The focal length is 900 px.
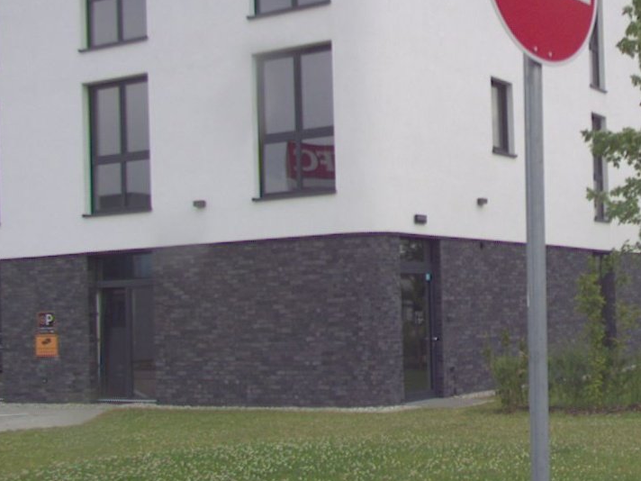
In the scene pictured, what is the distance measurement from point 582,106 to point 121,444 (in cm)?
1353

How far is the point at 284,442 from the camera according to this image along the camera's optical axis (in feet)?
35.7

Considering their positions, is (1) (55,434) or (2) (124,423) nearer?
(1) (55,434)

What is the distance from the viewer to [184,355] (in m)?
17.2

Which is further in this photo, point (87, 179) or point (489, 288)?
point (87, 179)

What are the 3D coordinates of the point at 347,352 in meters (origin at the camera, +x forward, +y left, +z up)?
(15.16, -0.50, -1.83)

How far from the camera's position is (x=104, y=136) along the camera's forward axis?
1915 cm

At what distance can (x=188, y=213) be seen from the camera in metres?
17.3

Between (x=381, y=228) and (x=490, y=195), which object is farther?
(x=490, y=195)

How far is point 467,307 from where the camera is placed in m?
16.8

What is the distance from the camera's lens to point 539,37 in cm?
268

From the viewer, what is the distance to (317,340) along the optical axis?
15.5m

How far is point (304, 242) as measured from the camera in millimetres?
15816

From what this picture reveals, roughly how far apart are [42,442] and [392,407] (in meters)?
5.33

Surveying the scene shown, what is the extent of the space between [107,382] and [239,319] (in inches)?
150

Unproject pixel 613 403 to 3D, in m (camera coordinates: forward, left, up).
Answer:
(12.17, -4.14, -2.24)

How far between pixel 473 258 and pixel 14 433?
27.1 feet

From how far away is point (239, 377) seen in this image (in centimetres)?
1641

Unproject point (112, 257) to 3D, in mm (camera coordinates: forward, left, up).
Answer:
(18508, 3927, -343)

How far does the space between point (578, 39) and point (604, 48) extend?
0.12 m

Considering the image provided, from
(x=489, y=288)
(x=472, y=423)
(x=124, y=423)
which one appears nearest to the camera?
(x=472, y=423)

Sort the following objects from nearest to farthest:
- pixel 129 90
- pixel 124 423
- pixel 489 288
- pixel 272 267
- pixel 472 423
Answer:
1. pixel 472 423
2. pixel 124 423
3. pixel 272 267
4. pixel 489 288
5. pixel 129 90

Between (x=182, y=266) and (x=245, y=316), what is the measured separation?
172 centimetres
